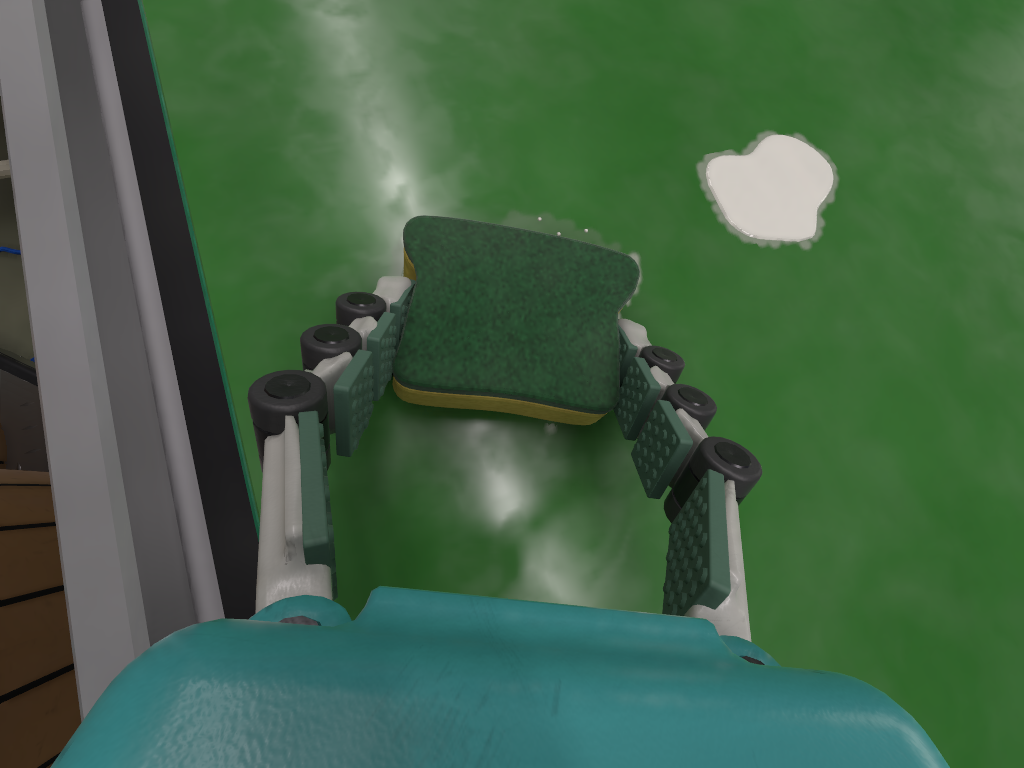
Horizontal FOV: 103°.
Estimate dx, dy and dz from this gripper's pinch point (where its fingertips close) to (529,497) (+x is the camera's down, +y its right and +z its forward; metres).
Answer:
(0.060, 0.007, 0.011)

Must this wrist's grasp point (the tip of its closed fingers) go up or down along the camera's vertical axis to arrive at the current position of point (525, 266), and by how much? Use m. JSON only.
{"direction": "up", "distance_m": 0.028}

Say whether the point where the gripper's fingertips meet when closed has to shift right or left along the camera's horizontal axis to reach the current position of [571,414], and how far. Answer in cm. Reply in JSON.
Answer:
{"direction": "right", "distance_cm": 2.2}

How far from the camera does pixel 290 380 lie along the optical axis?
8.7 centimetres

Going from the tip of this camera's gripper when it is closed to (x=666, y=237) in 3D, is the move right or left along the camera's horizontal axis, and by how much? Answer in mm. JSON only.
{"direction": "right", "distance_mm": 77}

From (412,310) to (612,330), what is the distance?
0.234 ft

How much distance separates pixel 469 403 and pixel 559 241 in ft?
0.23

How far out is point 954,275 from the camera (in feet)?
0.75

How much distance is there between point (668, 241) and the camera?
0.20 metres

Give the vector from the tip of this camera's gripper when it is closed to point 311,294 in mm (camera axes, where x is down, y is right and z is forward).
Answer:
(-22, -83, 19)

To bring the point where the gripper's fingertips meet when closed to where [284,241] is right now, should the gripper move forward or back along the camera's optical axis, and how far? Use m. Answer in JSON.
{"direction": "forward", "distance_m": 0.023}

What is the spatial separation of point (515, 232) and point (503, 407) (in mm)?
66

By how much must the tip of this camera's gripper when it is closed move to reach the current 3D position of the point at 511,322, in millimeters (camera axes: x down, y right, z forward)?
(-7, 0, -6)

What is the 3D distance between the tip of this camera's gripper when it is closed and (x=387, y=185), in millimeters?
102

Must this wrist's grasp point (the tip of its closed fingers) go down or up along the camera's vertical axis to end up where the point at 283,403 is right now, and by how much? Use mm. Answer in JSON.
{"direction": "down", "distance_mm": 19}

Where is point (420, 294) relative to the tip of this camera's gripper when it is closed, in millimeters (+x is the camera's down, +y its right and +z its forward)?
(-16, -31, -10)

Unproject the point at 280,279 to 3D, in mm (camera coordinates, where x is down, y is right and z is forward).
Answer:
(-43, -95, 167)

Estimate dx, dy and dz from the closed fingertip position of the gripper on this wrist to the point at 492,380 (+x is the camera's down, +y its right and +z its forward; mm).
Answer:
(14, -7, -13)

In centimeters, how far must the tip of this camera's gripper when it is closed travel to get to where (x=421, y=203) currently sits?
8.8

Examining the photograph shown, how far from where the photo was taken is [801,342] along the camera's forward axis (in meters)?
0.20
